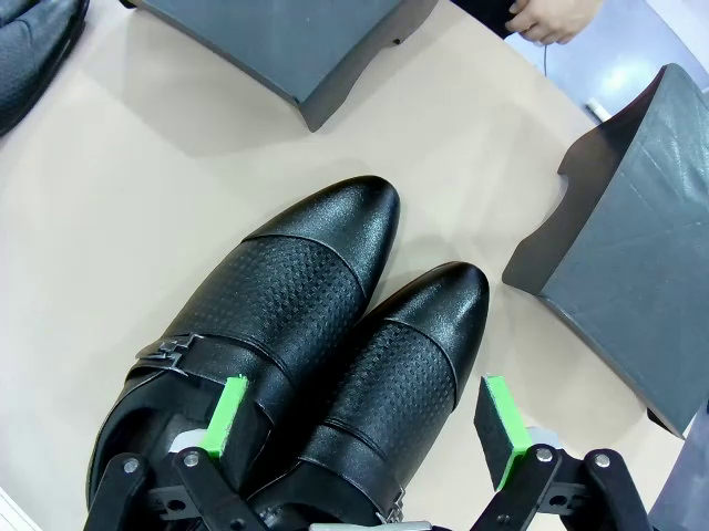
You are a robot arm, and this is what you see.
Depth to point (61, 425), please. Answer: Around 8.6 inches.
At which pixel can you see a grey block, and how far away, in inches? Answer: (637, 254), 8.8 inches
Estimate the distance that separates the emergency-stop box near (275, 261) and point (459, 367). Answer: I don't see any emergency-stop box in this image.
